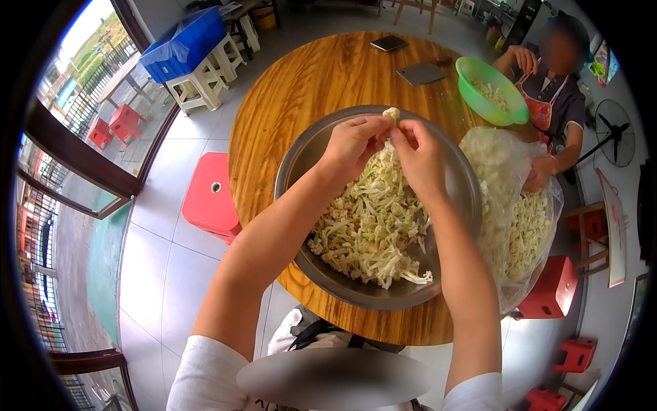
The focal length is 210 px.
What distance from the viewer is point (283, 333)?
1.508 feet

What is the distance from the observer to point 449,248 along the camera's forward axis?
247 mm

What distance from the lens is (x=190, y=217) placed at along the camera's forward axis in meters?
1.107

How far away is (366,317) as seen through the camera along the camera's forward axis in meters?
0.363

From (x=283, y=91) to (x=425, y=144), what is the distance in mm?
457

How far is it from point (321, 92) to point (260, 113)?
175 mm

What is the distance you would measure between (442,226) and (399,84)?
0.495m

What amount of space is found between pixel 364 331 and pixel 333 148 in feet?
1.078

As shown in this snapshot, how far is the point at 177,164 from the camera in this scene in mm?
1225

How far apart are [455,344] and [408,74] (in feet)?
2.361

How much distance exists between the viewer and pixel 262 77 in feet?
1.778

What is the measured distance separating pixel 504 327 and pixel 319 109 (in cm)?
169.9

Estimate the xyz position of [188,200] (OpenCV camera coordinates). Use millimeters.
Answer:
(-975, -76, 1160)

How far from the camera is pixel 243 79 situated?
153.7cm

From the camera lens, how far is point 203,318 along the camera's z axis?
0.192 meters

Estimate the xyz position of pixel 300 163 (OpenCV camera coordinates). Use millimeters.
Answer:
(-56, -80, 340)

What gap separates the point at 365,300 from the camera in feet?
0.903

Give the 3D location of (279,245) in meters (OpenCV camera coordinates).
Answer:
(-0.069, 0.042, 0.255)
